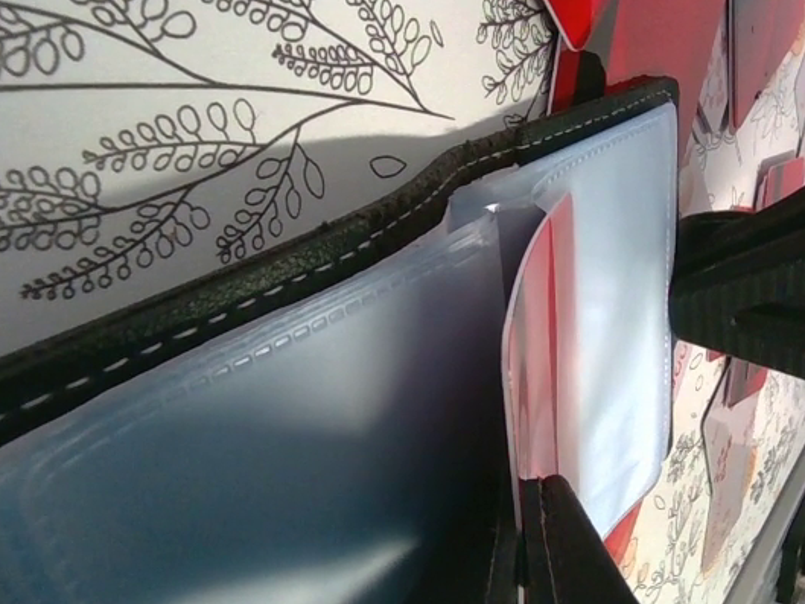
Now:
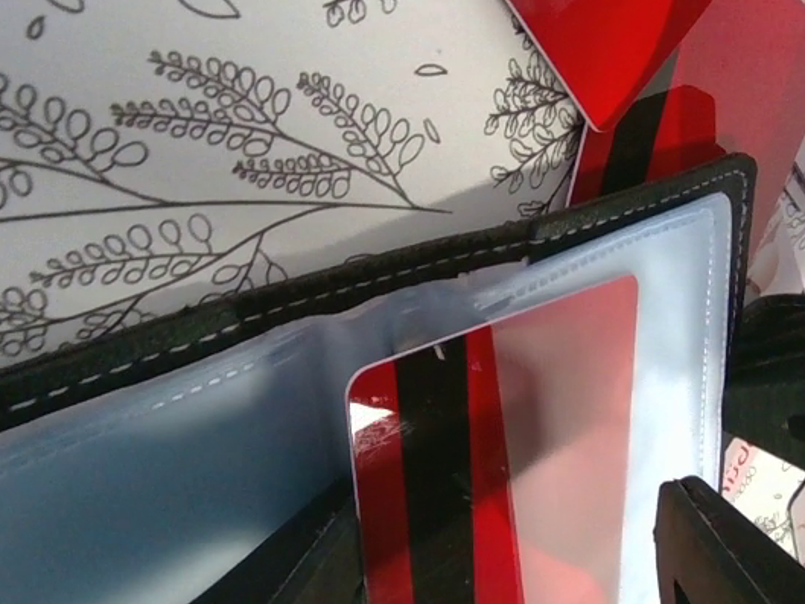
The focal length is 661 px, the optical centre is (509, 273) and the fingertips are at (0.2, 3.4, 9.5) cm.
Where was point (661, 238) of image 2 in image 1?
[626, 146]
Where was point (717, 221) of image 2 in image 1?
[669, 129]
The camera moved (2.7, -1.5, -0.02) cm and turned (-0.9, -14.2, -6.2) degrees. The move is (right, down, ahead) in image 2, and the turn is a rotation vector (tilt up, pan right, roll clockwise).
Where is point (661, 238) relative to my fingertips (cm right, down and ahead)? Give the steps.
Match in image 1: (626, 146)
Lens distortion: small
With the camera's turn undone = (626, 146) rotated by (0.9, 14.2, 6.2) degrees = (822, 148)
Disparity in x = 822 - 661 = 161 px
Pixels from centre = 822 - 509 = 313 px
Depth = (focal length * move right - pixels from centre * move ahead) / disparity = (661 * 2.7 - 313 * (-0.02)) / 161 = (1784.7 - (-6.26)) / 161 = 1790.96 / 161 = 11.1 cm
Right of the camera = (x - centre x) * depth / focal length = (661 - 509) * 11.1 / 661 = 2.6 cm
Down from the camera = (y - centre y) * depth / focal length = (238 - 273) * 11.1 / 661 = -0.6 cm
Offset = (right, down, depth) - fingertips = (2.6, -0.6, 11.1) - (0.2, 3.4, 9.5) = (2.4, -4.0, 1.6) cm
Would closing now pinch that exact spot? no
